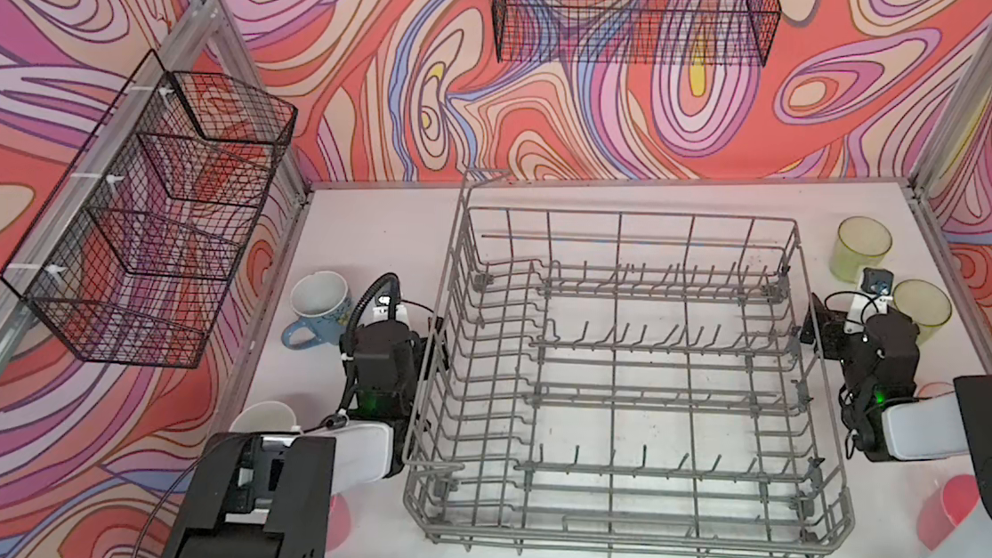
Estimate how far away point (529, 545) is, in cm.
81.2
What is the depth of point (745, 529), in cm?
83.6
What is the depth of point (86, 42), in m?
0.741
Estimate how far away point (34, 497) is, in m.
0.663
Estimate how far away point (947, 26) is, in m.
1.049
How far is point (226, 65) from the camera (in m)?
1.032
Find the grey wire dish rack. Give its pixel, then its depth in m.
(584, 379), 0.955 m
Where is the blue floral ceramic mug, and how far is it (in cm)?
(319, 300), 96.9 cm
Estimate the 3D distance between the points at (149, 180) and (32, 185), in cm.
14.6
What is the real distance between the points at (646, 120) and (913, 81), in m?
0.466
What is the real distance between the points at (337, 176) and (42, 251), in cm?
63.5
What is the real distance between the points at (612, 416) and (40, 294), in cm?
65.3
